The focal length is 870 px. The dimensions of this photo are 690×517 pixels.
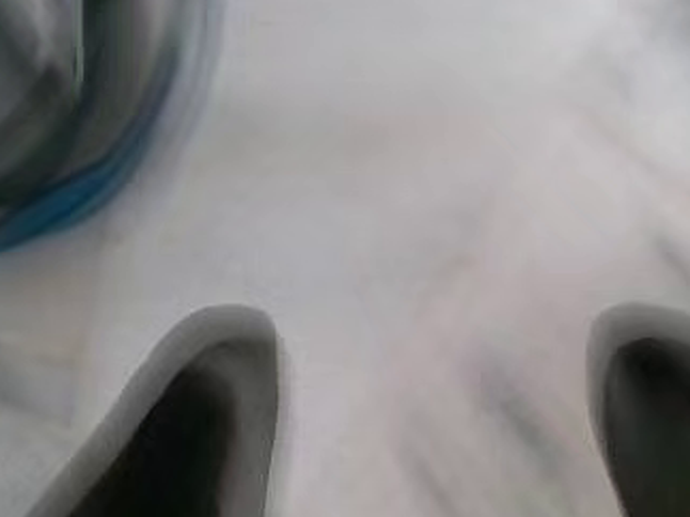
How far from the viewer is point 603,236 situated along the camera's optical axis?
680 mm

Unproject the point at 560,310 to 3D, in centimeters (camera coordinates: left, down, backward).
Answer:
(-16.8, 4.2, -67.2)

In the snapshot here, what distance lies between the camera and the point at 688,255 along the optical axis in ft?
2.249

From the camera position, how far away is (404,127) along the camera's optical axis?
0.674 meters

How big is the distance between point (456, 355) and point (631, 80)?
0.258 m

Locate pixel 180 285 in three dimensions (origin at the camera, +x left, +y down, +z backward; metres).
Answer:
(0.124, 0.021, -0.647)

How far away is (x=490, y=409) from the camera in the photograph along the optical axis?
659mm

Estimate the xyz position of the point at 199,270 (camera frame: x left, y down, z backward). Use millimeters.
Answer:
(110, 10, -649)

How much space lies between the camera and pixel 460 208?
0.673m

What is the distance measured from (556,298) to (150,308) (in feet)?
1.025

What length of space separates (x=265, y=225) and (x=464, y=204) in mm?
154

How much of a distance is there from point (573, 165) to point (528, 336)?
0.455 ft

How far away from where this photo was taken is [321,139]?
667 millimetres

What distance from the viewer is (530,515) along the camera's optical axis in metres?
0.653

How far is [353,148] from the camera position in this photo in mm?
669

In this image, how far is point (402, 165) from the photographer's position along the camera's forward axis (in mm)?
672

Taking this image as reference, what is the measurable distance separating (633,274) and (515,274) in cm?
9.5

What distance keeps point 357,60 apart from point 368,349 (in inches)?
8.68
